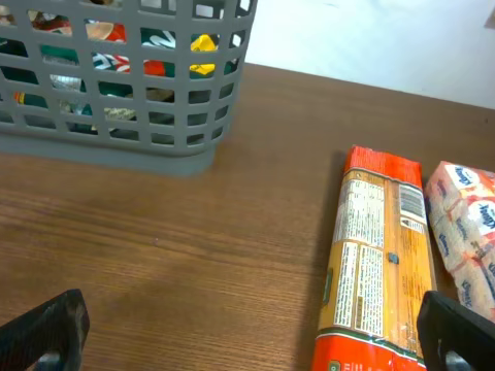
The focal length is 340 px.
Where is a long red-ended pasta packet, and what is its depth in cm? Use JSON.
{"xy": [378, 281], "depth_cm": 24.8}
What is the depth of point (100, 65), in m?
0.246
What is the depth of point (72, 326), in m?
0.087
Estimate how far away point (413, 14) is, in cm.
51.4
